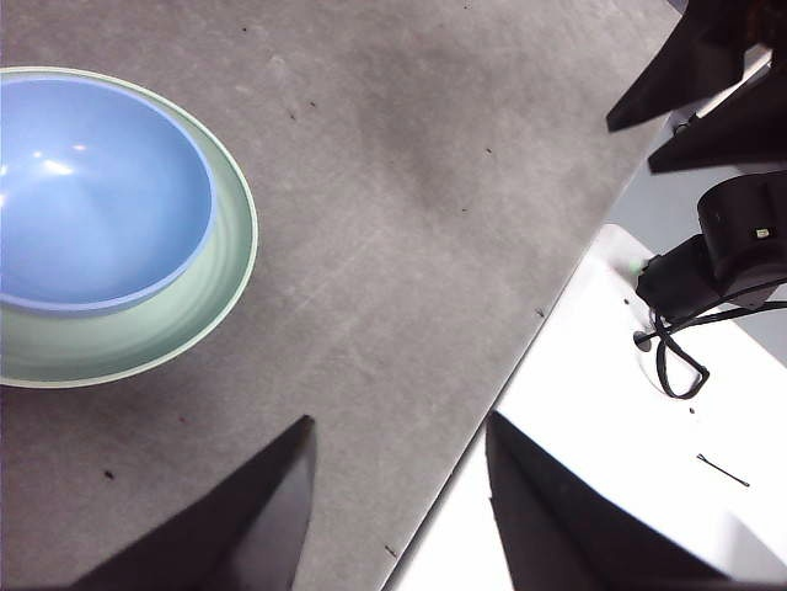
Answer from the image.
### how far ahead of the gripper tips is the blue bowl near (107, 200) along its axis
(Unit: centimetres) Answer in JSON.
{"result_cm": 22.2}

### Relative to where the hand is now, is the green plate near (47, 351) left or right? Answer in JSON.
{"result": "left"}

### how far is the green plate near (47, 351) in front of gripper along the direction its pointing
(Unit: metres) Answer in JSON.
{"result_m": 0.140}

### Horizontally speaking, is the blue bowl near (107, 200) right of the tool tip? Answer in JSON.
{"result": false}

